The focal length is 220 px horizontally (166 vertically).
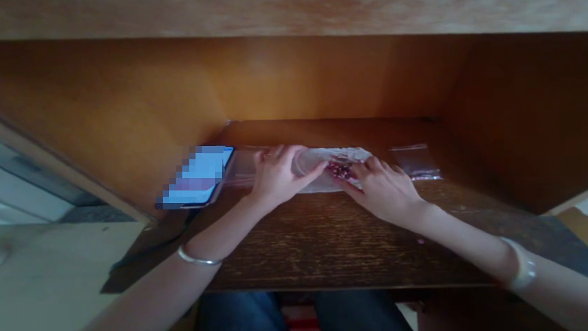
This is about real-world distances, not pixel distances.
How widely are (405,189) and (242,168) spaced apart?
0.287 meters

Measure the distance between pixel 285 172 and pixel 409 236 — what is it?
0.206 metres

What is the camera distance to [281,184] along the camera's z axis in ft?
1.059

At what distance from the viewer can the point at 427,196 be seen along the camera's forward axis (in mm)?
362

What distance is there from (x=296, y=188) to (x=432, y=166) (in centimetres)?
26.7

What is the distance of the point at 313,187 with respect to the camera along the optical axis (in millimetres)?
393

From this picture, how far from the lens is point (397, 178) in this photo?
11.46 inches

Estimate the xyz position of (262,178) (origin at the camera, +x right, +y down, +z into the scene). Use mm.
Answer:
(-44, 24, 334)

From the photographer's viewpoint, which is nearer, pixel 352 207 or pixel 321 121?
pixel 352 207

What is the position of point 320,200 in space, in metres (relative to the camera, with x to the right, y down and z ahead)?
(0.044, 0.073, 0.372)

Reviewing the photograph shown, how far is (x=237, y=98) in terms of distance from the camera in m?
0.521

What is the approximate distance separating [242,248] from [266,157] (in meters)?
0.168

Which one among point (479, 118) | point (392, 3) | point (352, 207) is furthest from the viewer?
point (479, 118)

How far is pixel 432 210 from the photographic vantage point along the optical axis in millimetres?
262

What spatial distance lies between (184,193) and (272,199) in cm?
14.6

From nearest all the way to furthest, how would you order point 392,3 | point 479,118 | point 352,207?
1. point 392,3
2. point 352,207
3. point 479,118

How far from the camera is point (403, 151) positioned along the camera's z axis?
426mm

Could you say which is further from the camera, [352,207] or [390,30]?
[352,207]

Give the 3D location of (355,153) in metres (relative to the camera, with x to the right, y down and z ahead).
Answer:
(0.128, -0.032, 0.452)

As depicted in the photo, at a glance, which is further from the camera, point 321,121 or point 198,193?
point 321,121

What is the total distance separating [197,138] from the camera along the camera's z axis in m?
0.469

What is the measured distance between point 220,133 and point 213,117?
5.4 cm

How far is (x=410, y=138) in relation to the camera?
0.497 meters
